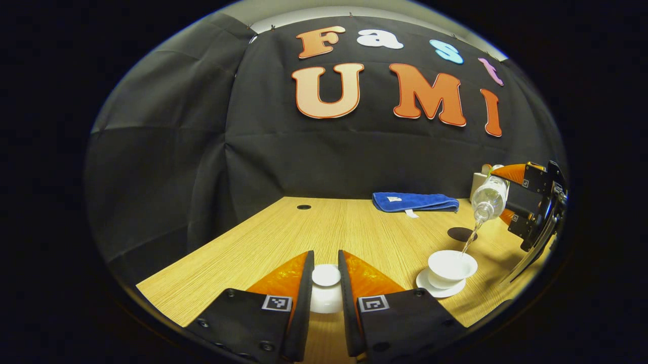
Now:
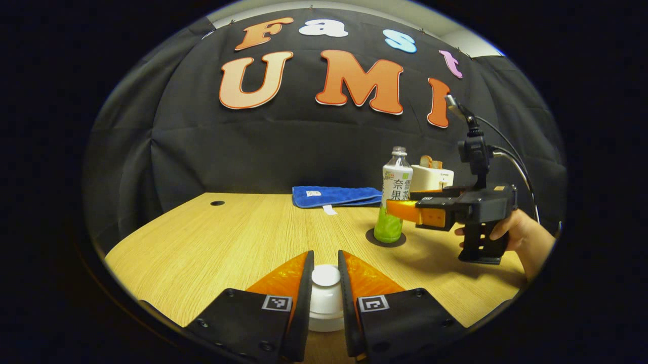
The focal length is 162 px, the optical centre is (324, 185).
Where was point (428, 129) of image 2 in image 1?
[486, 139]
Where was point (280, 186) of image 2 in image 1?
[358, 192]
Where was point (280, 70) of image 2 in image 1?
[356, 82]
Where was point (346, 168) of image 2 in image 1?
[421, 176]
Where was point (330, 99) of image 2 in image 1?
[406, 112]
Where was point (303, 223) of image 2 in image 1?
[395, 225]
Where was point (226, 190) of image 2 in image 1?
[305, 195]
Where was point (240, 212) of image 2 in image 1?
[332, 216]
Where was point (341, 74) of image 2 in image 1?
[412, 88]
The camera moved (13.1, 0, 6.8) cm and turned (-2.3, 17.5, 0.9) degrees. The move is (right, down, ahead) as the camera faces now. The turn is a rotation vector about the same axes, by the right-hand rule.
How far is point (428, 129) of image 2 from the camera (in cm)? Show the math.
Same point in image 1: (486, 139)
Lens distortion: too large to triangulate
Depth by eye ≈ 57.8 cm
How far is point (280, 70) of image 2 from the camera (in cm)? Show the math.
Same point in image 1: (356, 82)
Lens distortion: too large to triangulate
Depth by eye ≈ 46.7 cm
